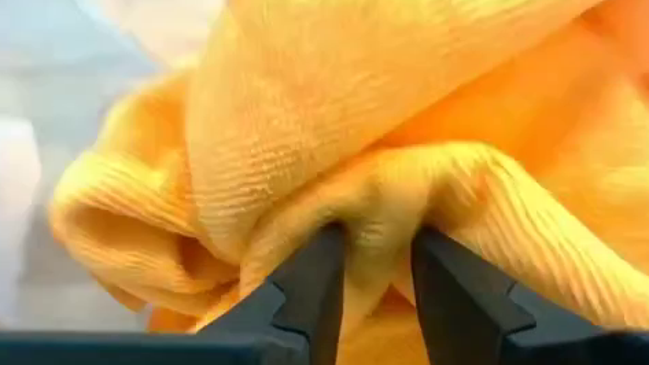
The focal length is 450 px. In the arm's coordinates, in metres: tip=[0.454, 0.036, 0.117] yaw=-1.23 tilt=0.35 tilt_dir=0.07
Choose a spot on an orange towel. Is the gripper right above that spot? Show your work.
Orange towel: pixel (421, 125)
Where the gripper would land: (383, 247)
Offset right in the picture ≈ 0.007 m
Offset up in the picture ≈ 0.029 m
Picture right, in the arm's axes = (cos(yaw), sin(yaw)) = (cos(-1.23), sin(-1.23)) = (0.334, -0.942)
Picture up, in the arm's axes = (-sin(yaw), cos(yaw)) = (0.942, 0.334)
Move = offset right * picture right + offset up * picture up = 0.007 * (0.334, -0.942) + 0.029 * (0.942, 0.334) = (0.030, 0.003) m
Target = tip + move = (0.454, 0.036) + (0.030, 0.003) = (0.484, 0.039) m
Length of the move = sqrt(0.030^2 + 0.003^2) = 0.030 m
Lined up (within 0.02 m)? 0.030 >= 0.02, so no
